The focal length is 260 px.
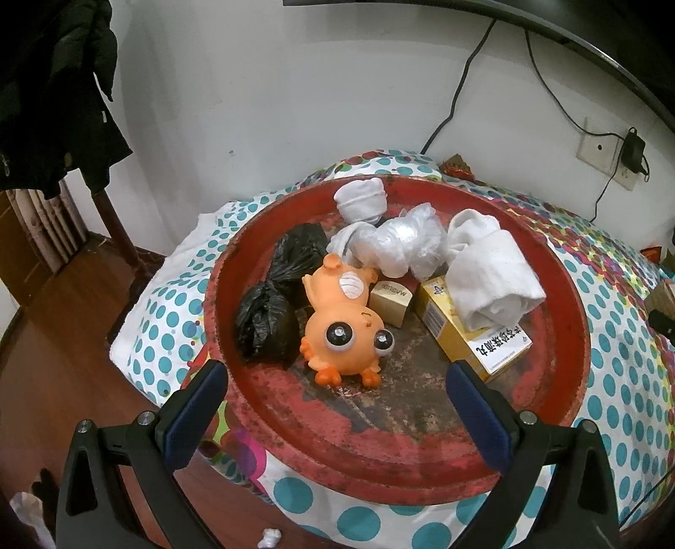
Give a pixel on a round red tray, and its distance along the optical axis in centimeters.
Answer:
(422, 456), 12.8 centimeters

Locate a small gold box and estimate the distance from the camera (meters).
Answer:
(390, 300), 0.179 meters

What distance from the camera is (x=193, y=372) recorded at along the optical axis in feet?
0.559

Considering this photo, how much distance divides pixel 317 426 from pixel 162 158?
0.888 metres

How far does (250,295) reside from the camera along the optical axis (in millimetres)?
177

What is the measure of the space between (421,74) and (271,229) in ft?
1.183

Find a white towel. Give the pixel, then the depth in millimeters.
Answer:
(489, 279), 133 millimeters

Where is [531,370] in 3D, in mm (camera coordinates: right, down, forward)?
(157, 68, 159)

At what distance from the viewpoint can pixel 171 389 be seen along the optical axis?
0.295 meters

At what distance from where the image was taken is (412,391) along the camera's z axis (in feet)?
0.525

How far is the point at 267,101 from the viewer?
0.427 meters

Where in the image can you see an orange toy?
[346, 325]

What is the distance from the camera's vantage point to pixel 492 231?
14.9cm

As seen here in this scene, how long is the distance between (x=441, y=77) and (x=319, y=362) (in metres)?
0.453

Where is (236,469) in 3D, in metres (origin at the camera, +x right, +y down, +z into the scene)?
(-0.124, 0.228, 0.249)

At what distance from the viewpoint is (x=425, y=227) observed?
16.6cm

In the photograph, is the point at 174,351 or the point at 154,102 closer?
the point at 174,351

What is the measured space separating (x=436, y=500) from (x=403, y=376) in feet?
0.308

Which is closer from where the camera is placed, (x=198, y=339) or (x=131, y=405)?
(x=198, y=339)

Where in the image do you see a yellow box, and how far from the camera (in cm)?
(464, 338), 15.2 cm

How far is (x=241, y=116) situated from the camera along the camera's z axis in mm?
467

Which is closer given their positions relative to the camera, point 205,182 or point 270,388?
point 270,388
